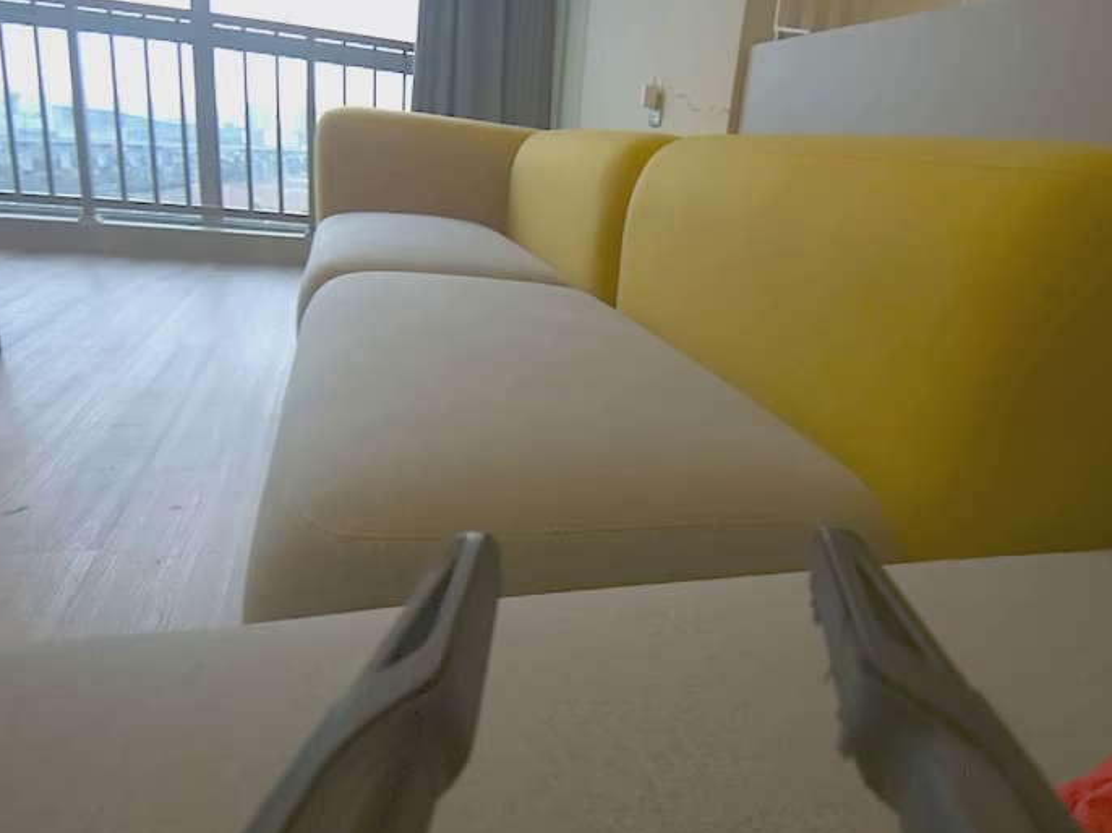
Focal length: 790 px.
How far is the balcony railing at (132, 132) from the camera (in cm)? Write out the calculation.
Actual size ≈ 85.1 cm
Opposite edges: (122, 213), (148, 6)
Size in pixels = √((148 - 122)² + (213 - 6)²) = 209 px
Distance = focal length · actual size / size in pixels = 790 · 85.1 / 209 = 321.7 cm
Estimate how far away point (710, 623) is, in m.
0.43
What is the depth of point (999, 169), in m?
0.73
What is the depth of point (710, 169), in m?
1.28
